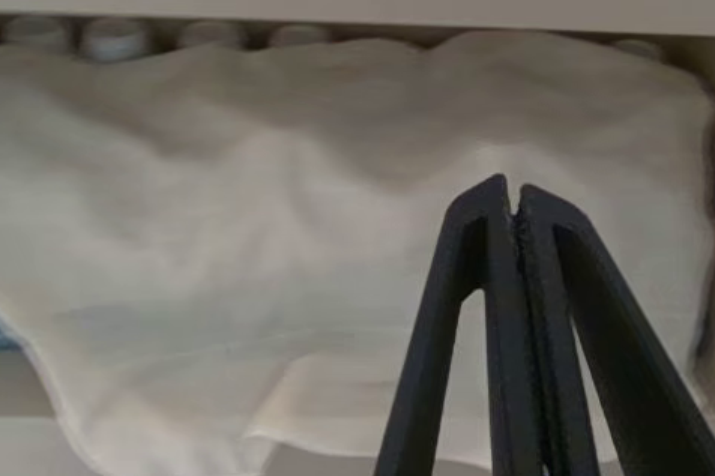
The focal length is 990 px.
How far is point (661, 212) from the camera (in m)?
0.884
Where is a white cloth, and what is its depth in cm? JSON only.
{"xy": [191, 197], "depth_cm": 83.9}
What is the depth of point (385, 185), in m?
0.832
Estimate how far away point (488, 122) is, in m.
0.854
